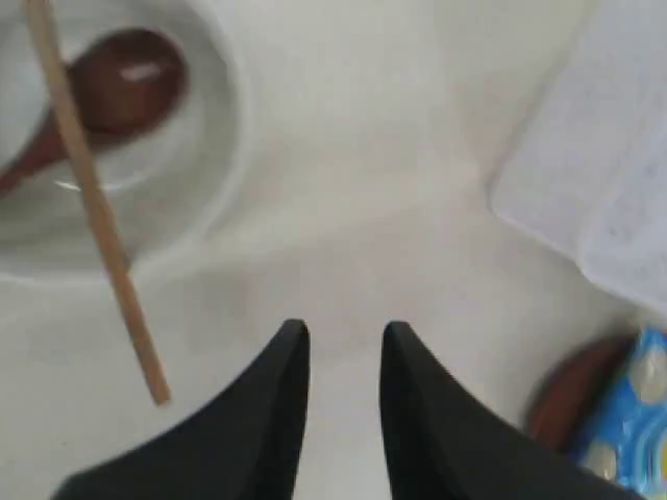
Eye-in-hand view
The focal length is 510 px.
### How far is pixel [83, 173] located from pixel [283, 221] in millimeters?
101

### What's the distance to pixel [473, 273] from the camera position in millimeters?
301

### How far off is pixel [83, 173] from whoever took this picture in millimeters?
185

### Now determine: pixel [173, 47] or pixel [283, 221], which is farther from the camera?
pixel [283, 221]

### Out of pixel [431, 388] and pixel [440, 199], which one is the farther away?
pixel [440, 199]

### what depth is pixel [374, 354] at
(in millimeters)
298

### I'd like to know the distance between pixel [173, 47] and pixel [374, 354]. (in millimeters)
193

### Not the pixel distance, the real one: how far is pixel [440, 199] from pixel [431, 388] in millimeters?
204

